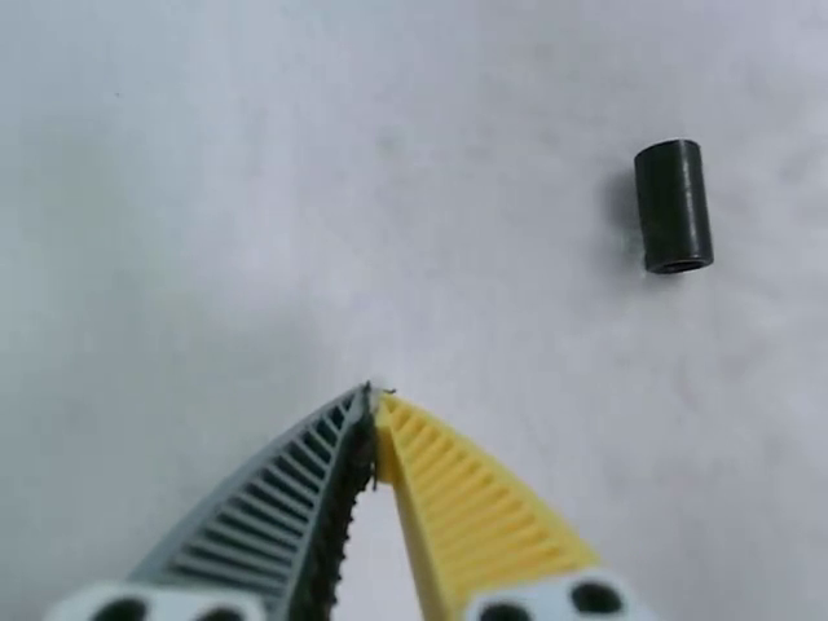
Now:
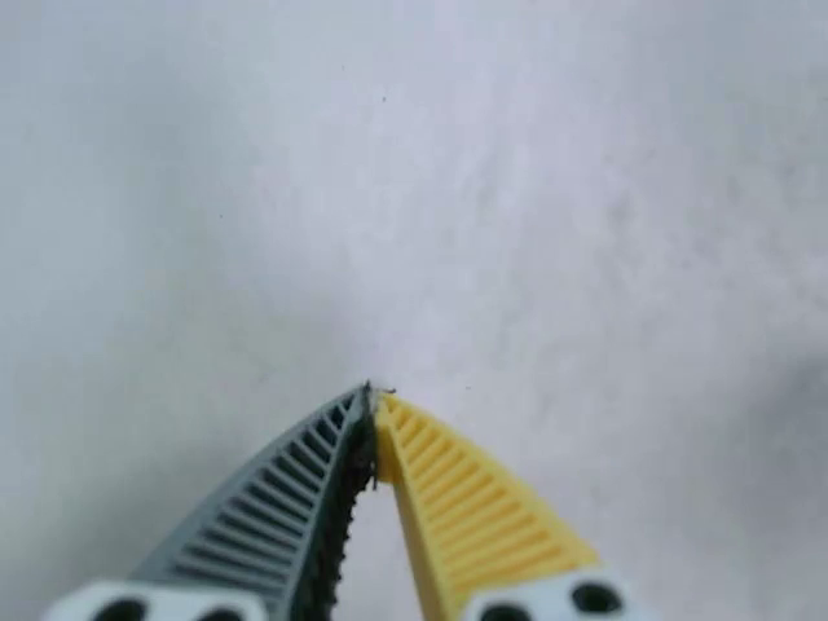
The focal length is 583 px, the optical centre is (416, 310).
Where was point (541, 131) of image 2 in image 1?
[293, 88]
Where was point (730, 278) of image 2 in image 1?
[508, 184]
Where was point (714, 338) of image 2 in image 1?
[507, 246]
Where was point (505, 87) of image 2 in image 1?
[246, 52]
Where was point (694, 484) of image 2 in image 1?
[519, 391]
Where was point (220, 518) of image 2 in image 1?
on the gripper
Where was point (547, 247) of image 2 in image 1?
[329, 204]
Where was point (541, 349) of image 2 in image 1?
[347, 307]
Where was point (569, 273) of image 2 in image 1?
[356, 224]
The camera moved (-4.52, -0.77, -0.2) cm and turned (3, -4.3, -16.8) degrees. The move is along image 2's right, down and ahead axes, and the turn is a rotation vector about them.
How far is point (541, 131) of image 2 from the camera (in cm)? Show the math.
Same point in image 1: (293, 88)
Lens distortion: small
Corrected for the turn = (293, 88) rotated by (-3, 4.3, 16.8) degrees = (402, 105)
Parallax in x = 402 - 541 = -139 px
Pixels from centre = 402 - 416 = -14 px
Depth = (focal length * move right - pixels from centre * move ahead) / parallax = (583 * (-4.52) - (-14) * (-0.2)) / (-139) = (-2635.16 - 2.8) / (-139) = -2637.96 / (-139) = 19.0 cm
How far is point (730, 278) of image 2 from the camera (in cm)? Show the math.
Same point in image 1: (508, 184)
Lens distortion: small
Corrected for the turn = (508, 184) rotated by (-3, 4.3, 16.8) degrees = (580, 252)
Parallax in x = 580 - 730 = -150 px
Pixels from centre = 580 - 416 = 164 px
Depth = (focal length * move right - pixels from centre * move ahead) / parallax = (583 * (-4.52) - 164 * (-0.2)) / (-150) = (-2635.16 - (-32.8)) / (-150) = -2602.36 / (-150) = 17.3 cm
